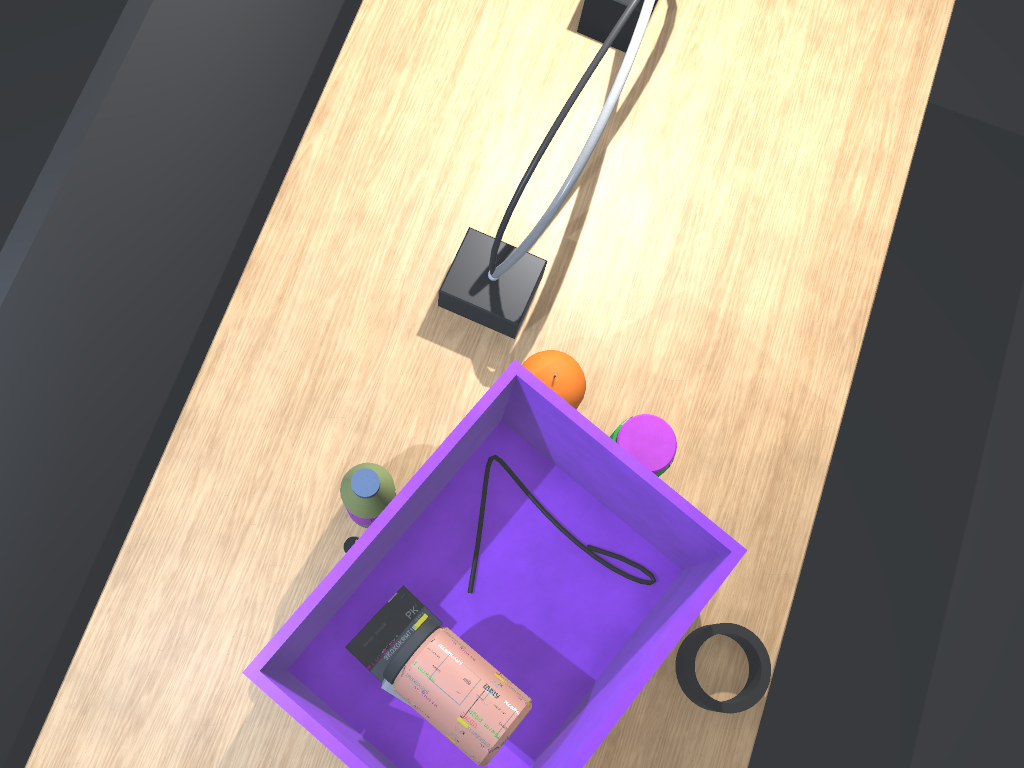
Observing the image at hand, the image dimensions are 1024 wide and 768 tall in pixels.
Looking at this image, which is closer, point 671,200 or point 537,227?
point 537,227

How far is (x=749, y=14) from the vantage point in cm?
149.5

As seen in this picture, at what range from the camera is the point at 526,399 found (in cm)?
116.6

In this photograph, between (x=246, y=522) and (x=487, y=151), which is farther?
(x=487, y=151)

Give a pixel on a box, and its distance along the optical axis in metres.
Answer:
[389, 631], 1.226 metres

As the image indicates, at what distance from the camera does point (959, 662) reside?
2108 millimetres

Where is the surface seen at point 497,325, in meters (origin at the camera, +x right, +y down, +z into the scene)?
(-0.018, -0.071, 1.331)

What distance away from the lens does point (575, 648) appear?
126.6 cm

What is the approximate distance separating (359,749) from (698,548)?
1.322 ft

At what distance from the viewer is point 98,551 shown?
52.28 inches

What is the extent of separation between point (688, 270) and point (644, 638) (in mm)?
478

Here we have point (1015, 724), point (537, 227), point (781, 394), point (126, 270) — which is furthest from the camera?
point (1015, 724)

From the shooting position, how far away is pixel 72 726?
1.206 meters

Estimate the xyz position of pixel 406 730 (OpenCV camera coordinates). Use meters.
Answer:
(-0.118, 0.387, 1.229)

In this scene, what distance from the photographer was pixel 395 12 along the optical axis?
1453 mm

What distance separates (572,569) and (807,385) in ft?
1.234

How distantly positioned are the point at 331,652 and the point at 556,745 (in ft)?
0.898

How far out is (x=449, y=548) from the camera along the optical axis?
128.3 centimetres
